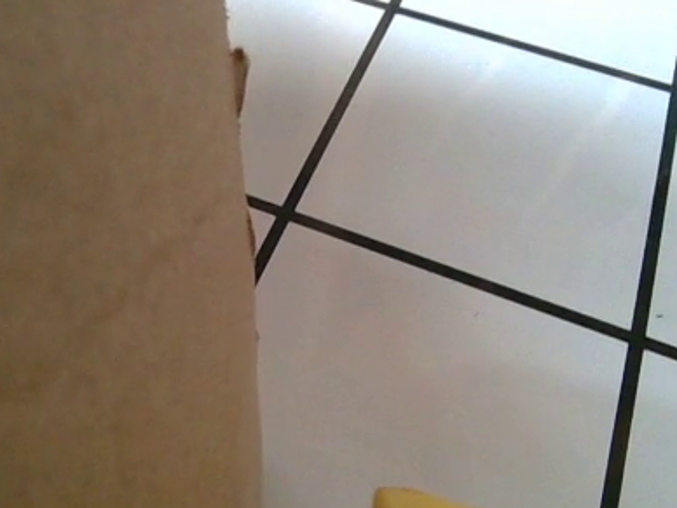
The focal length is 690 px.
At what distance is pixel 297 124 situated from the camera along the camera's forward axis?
218mm

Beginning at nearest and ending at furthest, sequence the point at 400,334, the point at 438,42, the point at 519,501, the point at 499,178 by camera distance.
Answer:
the point at 519,501 → the point at 400,334 → the point at 499,178 → the point at 438,42

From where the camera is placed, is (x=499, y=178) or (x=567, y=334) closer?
(x=567, y=334)

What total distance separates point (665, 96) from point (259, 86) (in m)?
0.13

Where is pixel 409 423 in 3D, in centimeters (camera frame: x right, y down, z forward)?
(1.7, 4.1, 16.9)

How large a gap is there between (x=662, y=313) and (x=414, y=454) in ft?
0.27

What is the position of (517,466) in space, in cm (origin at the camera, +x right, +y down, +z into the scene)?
(4.2, 5.0, 16.6)

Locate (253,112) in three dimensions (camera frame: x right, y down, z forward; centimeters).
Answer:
(-2.7, -4.5, 21.9)

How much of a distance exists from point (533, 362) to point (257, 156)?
0.10 metres

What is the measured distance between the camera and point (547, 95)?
235mm

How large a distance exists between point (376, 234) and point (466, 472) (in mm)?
69

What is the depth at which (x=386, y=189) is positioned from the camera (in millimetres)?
207

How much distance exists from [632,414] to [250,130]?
0.435 feet

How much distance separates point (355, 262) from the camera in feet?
0.63

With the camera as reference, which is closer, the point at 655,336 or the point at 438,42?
the point at 655,336

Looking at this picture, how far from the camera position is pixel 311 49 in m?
0.24

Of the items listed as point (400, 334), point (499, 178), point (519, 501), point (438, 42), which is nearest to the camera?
point (519, 501)

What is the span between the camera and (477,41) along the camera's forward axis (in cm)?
24.7

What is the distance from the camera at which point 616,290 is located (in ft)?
0.64

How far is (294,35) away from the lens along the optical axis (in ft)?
0.79

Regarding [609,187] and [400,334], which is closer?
[400,334]

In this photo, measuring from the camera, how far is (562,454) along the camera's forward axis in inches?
6.63

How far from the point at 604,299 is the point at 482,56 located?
3.79 inches
